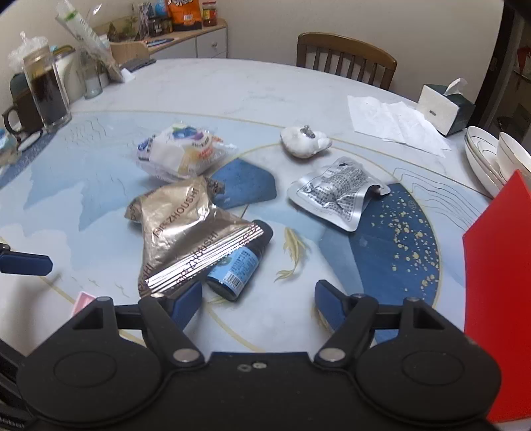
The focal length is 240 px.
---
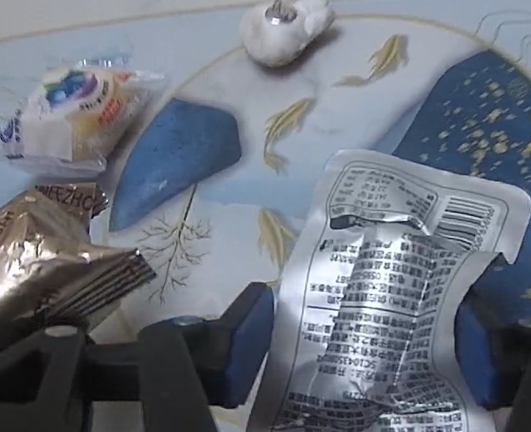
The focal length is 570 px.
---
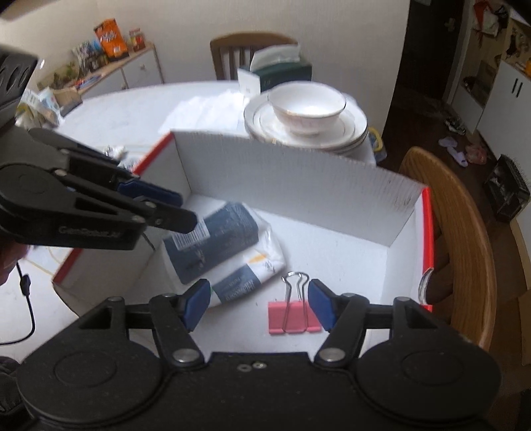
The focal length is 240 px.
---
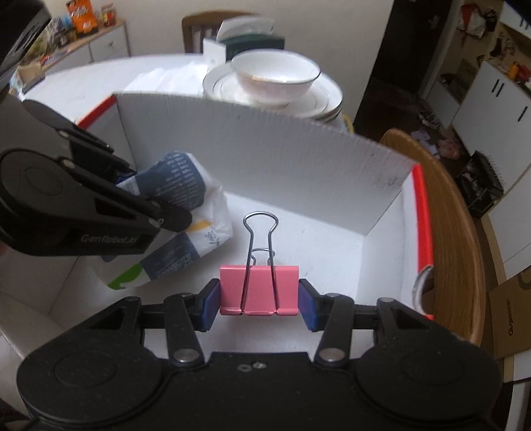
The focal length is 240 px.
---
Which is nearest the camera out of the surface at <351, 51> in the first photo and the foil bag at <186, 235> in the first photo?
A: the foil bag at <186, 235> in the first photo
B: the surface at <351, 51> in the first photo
A
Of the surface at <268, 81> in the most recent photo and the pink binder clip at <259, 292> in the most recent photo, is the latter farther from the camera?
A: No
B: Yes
A
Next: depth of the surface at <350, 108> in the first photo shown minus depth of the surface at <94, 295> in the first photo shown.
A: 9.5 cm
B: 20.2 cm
B
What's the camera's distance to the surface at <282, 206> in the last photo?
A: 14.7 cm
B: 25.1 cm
B
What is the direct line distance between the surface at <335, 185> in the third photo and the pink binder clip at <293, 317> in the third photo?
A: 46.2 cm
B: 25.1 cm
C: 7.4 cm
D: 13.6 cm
D
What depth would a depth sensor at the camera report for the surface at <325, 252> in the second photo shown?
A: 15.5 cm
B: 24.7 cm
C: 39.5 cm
A
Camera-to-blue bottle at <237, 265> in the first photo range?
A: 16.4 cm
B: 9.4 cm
A
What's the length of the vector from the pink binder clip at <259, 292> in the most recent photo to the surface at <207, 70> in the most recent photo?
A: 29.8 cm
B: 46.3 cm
B
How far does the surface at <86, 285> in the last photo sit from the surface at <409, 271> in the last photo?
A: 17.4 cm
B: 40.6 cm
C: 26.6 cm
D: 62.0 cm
C
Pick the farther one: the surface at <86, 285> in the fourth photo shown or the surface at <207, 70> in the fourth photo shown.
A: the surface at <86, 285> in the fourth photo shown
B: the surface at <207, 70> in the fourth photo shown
B
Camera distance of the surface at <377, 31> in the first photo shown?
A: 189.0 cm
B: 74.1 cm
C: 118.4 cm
B
